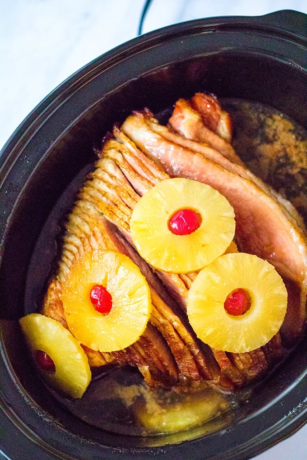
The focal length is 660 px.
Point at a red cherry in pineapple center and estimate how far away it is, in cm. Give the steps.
Pixel: (184, 222)
Opposite edges: (167, 226), (201, 216)
Apparent size = √((201 - 167)² + (226 - 216)²) = 35 px
Physical size ≈ 2.6 cm
Depth = focal length · physical size / apparent size = 660 · 2.6 / 35 = 49.0 cm
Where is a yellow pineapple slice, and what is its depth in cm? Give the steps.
Pixel: (176, 229)
Opposite edges: (131, 232), (234, 219)
Apparent size = √((234 - 131)² + (232 - 219)²) = 104 px
Physical size ≈ 8.1 cm
Depth = focal length · physical size / apparent size = 660 · 8.1 / 104 = 51.4 cm
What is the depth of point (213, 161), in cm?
57.2
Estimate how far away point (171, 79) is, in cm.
58.7
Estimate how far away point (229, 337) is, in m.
0.500
